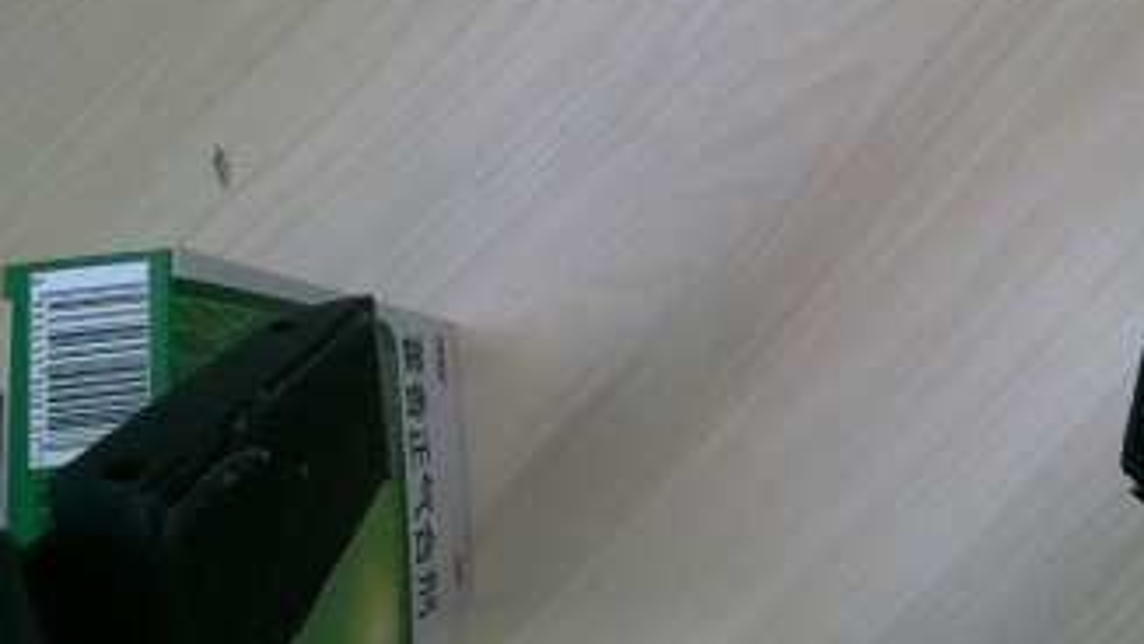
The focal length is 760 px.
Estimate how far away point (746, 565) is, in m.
0.25
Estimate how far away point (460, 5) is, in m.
0.28
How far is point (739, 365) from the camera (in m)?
0.26
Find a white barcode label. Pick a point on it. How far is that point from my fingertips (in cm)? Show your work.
Where the fingertips would meet: pixel (750, 334), depth ≈ 11.4 cm
White barcode label: pixel (89, 302), depth ≈ 12.1 cm
Ahead = object depth − fingertip depth = 12.1 − 11.4 = 0.7 cm
Right of the fingertips ≈ -10.6 cm
Down from the fingertips ≈ -0.4 cm
Total distance = √(ahead² + right² + down²) = √(0.7² + (-10.6)² + (-0.4)²) = 10.6 cm
